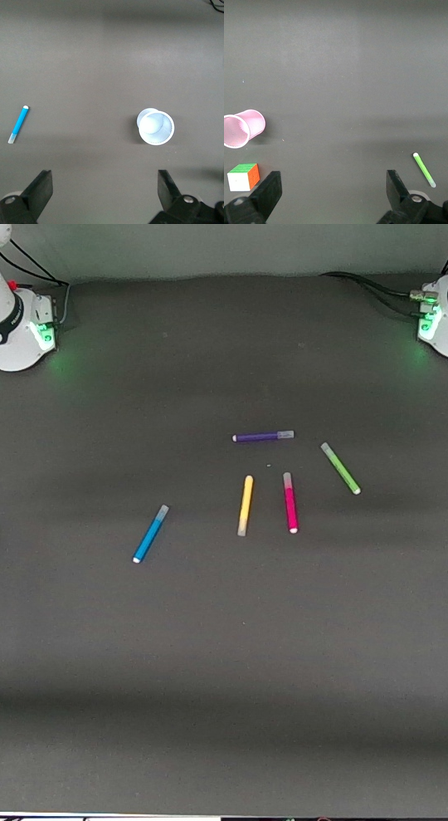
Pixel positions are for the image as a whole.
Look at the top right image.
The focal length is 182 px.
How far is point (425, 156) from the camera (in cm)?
56.2
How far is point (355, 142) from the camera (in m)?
0.558
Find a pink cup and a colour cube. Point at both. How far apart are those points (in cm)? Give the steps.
Pink cup: at (239, 129), depth ≈ 53.5 cm
Colour cube: at (243, 177), depth ≈ 52.5 cm
Offset across the image ≈ 14.0 cm
Depth offset = 53.5 − 52.5 = 1.0 cm
Straight-line distance = √(offset across the image² + depth offset²) = √(14.0² + 1.0²) = 14.0 cm
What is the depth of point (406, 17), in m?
0.479
